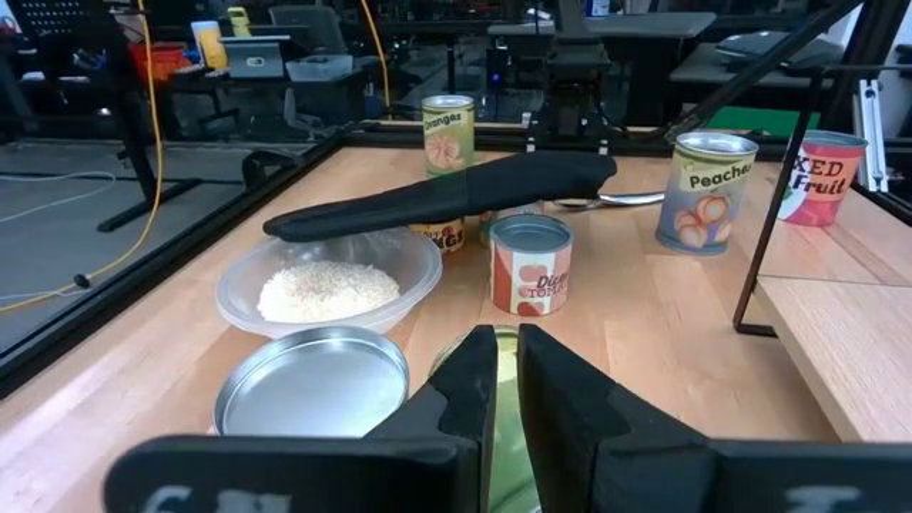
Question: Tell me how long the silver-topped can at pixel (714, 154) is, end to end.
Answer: 112mm

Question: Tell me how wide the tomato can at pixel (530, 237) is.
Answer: 58mm

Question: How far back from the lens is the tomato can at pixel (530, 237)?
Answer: 345mm

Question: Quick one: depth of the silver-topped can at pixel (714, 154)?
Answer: 388mm

